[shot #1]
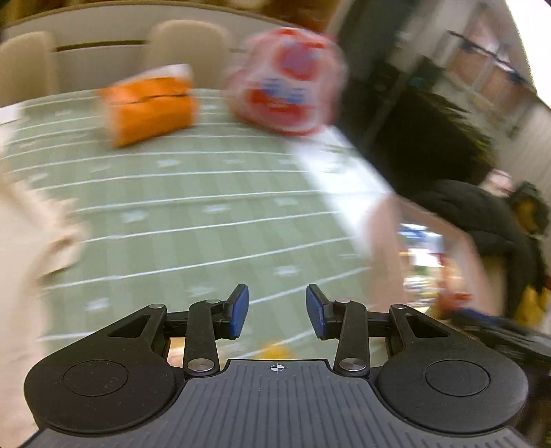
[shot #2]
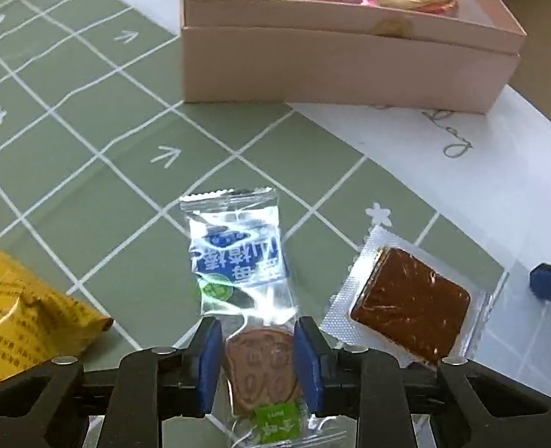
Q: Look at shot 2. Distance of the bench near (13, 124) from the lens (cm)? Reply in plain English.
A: About 21.7 cm.
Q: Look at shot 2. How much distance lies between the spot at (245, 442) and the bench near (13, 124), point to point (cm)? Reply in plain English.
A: approx 20.2 cm
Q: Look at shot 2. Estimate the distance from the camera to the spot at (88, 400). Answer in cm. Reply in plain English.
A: It's about 8.4 cm away.
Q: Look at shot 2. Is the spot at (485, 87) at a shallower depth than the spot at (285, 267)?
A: nope
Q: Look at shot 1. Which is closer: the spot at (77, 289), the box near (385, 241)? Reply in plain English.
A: The spot at (77, 289).
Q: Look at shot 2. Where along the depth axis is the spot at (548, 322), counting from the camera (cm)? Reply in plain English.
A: About 20.2 cm from the camera.
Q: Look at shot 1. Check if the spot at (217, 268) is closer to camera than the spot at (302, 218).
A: yep
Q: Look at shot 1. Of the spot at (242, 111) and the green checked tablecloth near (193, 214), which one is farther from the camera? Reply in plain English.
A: the spot at (242, 111)
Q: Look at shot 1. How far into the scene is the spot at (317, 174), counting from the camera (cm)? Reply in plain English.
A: Looks like 43.2 cm.
